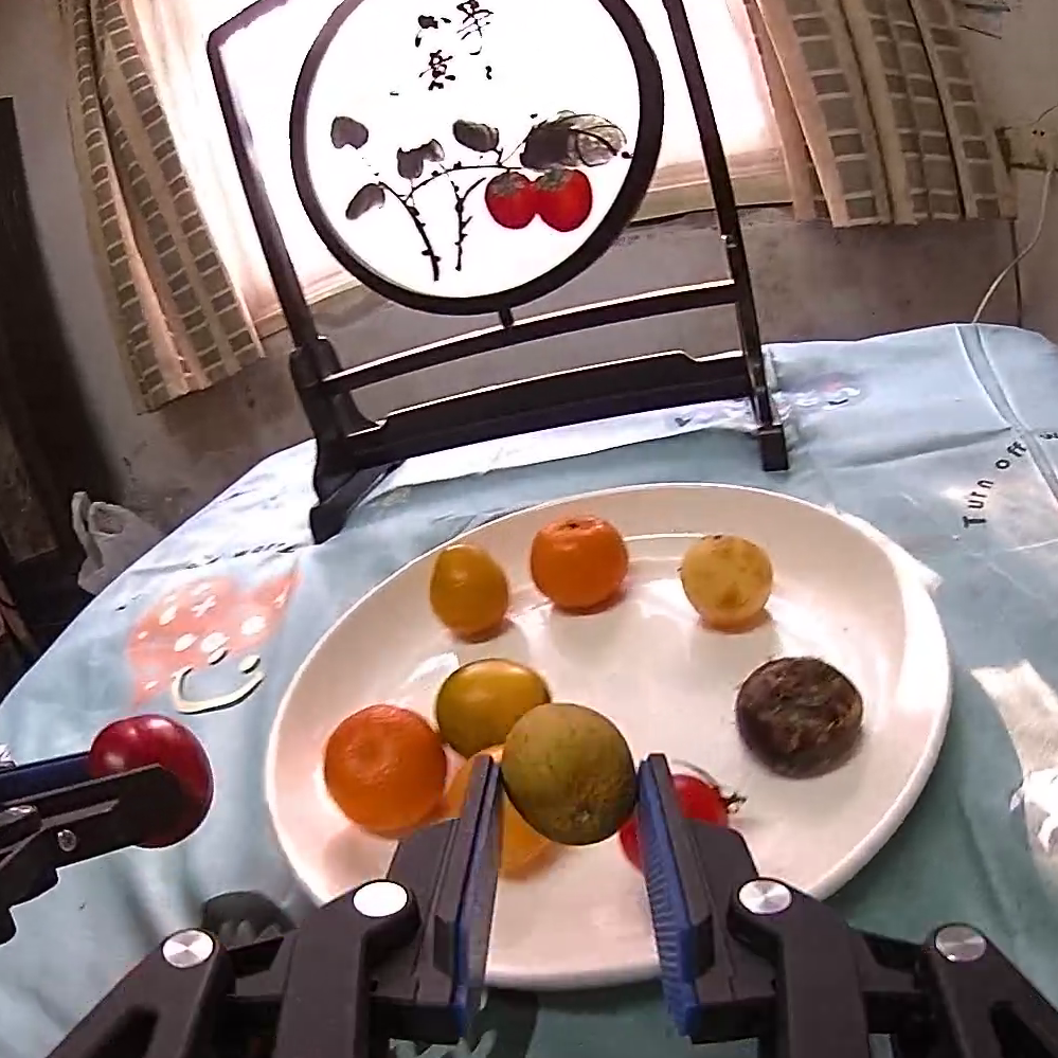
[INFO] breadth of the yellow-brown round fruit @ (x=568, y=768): 2.4 centimetres.
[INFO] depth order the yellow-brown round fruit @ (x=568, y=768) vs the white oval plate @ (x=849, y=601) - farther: The white oval plate.
